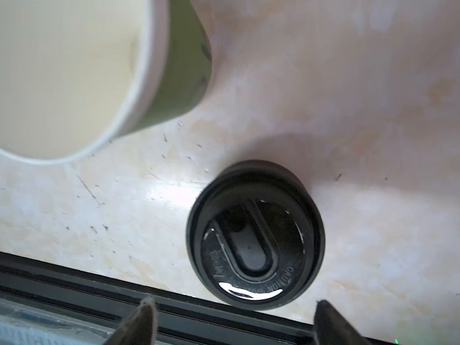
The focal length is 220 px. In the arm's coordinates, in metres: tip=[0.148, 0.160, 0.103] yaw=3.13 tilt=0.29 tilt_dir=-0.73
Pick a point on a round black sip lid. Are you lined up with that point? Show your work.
Round black sip lid: at (256, 235)
Where the gripper would land: (243, 264)
Error right in the picture ≈ 0.007 m
Error up in the picture ≈ 0.018 m
Picture right, in the arm's axes = (cos(yaw), sin(yaw)) = (cos(3.13), sin(3.13)) = (-1.000, 0.012)
Picture up, in the arm's axes = (-sin(yaw), cos(yaw)) = (-0.012, -1.000)
Move = error right × picture right + error up × picture up = 0.007 × (-1.000, 0.012) + 0.018 × (-0.012, -1.000) = (-0.007, -0.018) m
New position = tip + move = (0.148, 0.160) + (-0.007, -0.018) = (0.141, 0.142) m
Length of the move = √((-0.007)² + (-0.018)²) = 0.019 m
Lined up (within 0.02 m)? 0.019 < 0.02, so yes
